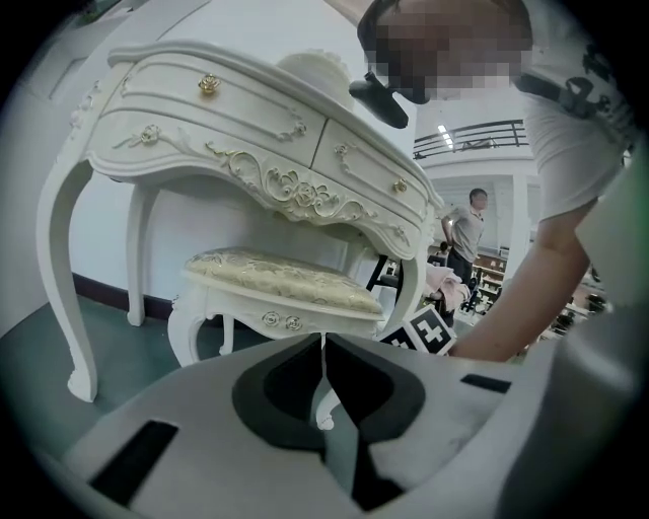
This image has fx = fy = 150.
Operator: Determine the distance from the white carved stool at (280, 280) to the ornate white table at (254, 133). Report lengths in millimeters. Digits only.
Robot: 233
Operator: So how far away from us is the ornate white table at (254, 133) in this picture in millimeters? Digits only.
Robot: 183
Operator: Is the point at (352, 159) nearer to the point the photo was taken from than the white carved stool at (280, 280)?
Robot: No.
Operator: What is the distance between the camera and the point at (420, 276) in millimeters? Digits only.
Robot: 475
